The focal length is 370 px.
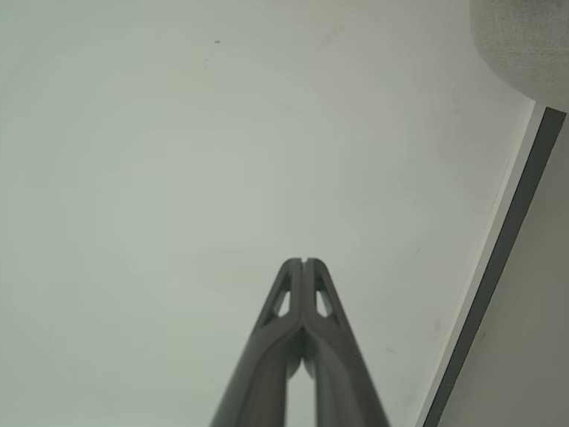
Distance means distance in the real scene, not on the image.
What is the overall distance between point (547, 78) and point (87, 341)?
2.978 feet

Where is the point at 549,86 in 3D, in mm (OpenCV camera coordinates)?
(200, -98, 267)

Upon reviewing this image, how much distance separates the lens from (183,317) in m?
0.765

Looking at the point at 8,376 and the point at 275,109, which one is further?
the point at 8,376

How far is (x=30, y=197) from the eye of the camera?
25.86 inches

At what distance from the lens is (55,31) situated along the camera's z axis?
557 millimetres

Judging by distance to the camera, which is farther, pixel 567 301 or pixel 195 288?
pixel 195 288

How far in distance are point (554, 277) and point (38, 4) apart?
0.922 metres

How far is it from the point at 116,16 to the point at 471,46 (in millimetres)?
536

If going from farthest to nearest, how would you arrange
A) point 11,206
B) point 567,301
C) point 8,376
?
point 8,376, point 11,206, point 567,301

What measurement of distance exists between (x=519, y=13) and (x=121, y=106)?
0.550 metres

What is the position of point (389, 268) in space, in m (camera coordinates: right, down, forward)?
(0.211, 0.112, 0.722)

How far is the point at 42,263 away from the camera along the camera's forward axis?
27.96 inches

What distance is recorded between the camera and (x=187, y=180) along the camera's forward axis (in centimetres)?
64.8

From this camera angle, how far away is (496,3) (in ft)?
0.922

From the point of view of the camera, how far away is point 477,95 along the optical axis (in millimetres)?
596

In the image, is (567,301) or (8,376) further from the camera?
(8,376)

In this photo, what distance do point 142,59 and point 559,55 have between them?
0.539 m

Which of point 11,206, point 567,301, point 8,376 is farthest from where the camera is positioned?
point 8,376

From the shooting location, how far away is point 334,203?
66.7 cm

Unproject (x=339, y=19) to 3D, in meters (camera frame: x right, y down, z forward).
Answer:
(0.079, -0.287, 0.554)

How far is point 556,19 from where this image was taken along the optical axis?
0.723 ft

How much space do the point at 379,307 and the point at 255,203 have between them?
0.354 meters
